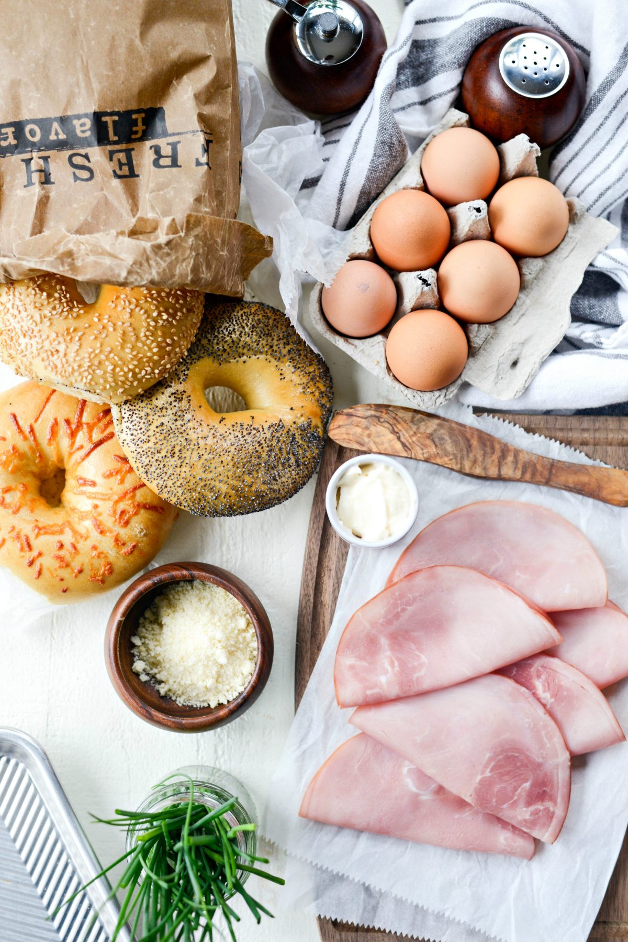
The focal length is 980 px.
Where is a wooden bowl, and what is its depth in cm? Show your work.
Position in the image: (144, 689)
Edge pixels: (172, 562), (189, 732)
Size in pixels = sqrt((189 - 172)^2 + (732 - 562)^2) = 171 px
True size: about 9.0 cm
Depth = focal length * true size / size in pixels = 980 * 9.0 / 171 = 51.6 cm
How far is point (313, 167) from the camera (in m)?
0.550
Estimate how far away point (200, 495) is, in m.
0.521
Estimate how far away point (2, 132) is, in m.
0.457
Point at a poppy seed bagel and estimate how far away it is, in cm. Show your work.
Position in the image: (238, 438)
Edge pixels: (163, 496), (299, 336)
Size in pixels = sqrt((299 - 163)^2 + (496 - 336)^2) = 210 px
True size: about 11.2 cm
Depth = focal length * true size / size in pixels = 980 * 11.2 / 210 = 52.3 cm
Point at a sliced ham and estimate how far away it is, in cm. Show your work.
Position in the image: (401, 802)
Edge pixels: (316, 773), (533, 848)
Size in pixels = sqrt((533 - 316)^2 + (848 - 773)^2) = 230 px
True size: about 12.6 cm
Depth = focal length * true size / size in pixels = 980 * 12.6 / 230 = 53.7 cm
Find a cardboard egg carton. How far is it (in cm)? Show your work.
Position in the image: (522, 323)
Edge pixels: (369, 371), (581, 205)
Size in pixels = sqrt((581 - 369)^2 + (371 - 205)^2) = 269 px
True size: about 14.8 cm
Depth = focal length * true size / size in pixels = 980 * 14.8 / 269 = 53.9 cm
